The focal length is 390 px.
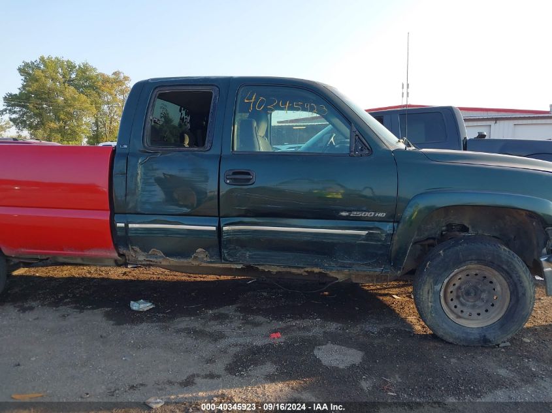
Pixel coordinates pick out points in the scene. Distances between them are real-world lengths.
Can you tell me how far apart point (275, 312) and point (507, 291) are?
6.65 ft

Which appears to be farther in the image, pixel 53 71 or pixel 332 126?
pixel 53 71

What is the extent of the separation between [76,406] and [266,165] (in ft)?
6.87

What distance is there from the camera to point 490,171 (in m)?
3.01

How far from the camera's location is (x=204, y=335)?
3.37 meters

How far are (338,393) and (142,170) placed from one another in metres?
2.31

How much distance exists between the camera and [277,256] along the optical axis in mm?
3281

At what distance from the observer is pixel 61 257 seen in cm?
367

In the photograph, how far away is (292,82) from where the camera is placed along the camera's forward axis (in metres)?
3.37

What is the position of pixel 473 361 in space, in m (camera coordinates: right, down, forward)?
(1.49, 1.16, 2.95)

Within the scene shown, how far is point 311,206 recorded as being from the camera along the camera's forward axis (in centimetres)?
315

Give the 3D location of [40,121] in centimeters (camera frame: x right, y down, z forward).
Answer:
(-2289, -831, 3812)

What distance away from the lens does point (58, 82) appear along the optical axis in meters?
39.9

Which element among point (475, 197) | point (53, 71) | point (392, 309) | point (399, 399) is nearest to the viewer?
point (399, 399)

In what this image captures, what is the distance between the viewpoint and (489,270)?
311cm

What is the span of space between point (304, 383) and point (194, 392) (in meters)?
0.72

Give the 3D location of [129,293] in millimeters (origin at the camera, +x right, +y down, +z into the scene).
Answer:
(-1629, 974, 4371)

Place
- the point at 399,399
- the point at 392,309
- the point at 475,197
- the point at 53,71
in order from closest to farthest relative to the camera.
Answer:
the point at 399,399, the point at 475,197, the point at 392,309, the point at 53,71

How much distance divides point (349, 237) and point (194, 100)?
186 centimetres

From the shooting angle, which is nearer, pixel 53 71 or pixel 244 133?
pixel 244 133

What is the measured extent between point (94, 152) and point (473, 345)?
140 inches

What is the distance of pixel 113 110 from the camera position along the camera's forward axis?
142 ft

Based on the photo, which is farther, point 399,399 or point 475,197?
point 475,197
